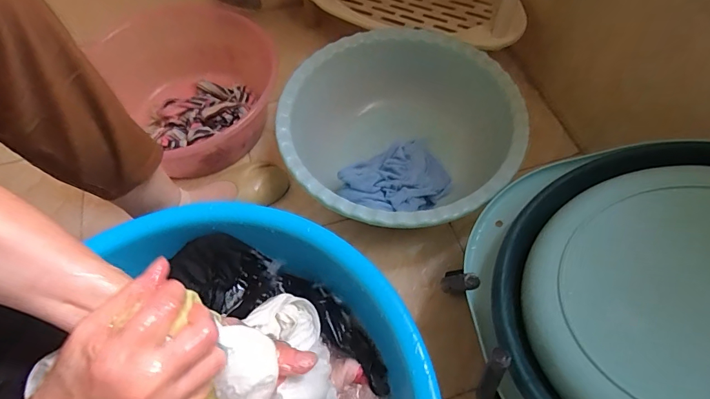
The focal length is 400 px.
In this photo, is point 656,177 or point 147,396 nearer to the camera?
point 147,396

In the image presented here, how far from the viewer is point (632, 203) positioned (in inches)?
15.84

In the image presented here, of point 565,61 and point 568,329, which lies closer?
point 568,329

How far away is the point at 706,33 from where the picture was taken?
18.75 inches

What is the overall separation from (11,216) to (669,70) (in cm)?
75.5

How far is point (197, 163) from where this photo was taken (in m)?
0.708

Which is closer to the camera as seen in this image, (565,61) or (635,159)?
(635,159)

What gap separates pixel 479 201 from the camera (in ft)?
1.766

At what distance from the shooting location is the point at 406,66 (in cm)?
73.7

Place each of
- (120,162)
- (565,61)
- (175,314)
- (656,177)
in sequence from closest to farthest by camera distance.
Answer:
(175,314), (656,177), (120,162), (565,61)

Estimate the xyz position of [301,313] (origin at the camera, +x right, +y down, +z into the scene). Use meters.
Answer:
(-0.064, 0.135, 0.476)

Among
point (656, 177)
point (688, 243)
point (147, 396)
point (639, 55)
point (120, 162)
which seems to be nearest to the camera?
point (147, 396)

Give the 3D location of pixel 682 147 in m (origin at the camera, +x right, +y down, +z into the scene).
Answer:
(0.342, -0.054, 0.421)

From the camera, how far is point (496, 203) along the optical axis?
1.697 ft

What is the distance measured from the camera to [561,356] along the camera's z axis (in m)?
0.367

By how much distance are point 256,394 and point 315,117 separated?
1.768ft

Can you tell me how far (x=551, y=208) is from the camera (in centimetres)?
44.5

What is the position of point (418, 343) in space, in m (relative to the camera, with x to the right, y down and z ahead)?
(0.065, 0.147, 0.409)

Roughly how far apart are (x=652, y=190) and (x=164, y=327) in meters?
0.449

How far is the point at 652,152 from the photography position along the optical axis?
17.02 inches

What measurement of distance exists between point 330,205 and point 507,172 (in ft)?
0.824

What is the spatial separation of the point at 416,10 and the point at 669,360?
723 millimetres

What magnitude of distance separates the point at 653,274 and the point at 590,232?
6.4 cm
